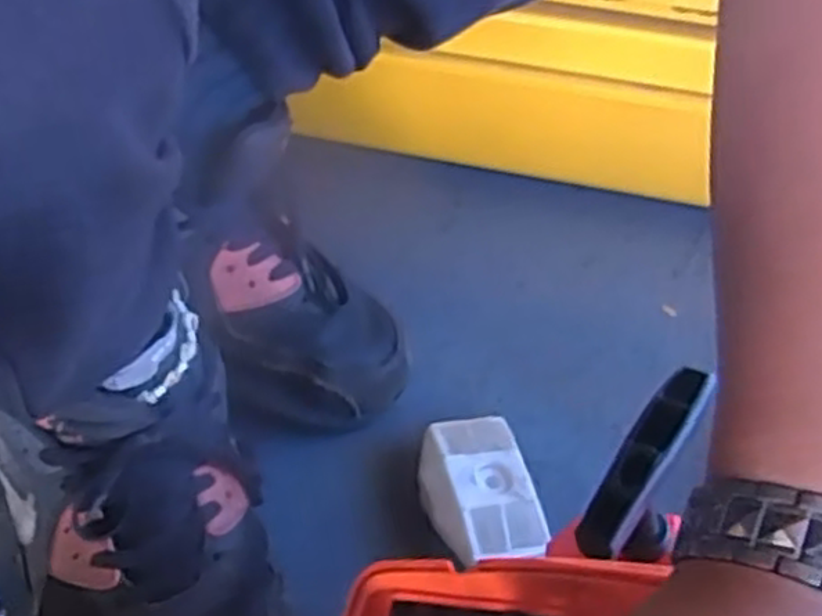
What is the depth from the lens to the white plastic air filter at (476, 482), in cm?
47.7
